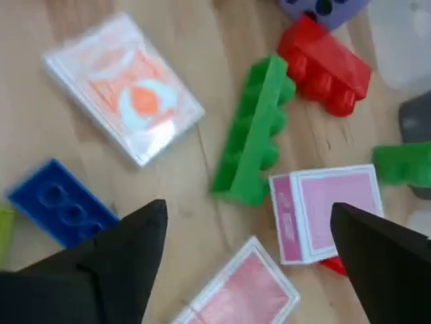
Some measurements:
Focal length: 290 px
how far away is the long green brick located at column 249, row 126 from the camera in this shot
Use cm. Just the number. 22.8
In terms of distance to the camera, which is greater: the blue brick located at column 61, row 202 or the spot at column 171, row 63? spot at column 171, row 63
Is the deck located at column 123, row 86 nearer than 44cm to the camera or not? yes
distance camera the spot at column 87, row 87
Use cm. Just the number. 19.0
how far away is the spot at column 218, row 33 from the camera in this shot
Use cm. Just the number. 26.3
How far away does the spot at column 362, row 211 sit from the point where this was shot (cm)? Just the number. 9.4
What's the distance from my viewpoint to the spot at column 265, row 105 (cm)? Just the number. 23.4
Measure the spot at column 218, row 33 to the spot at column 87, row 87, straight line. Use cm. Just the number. 13.1
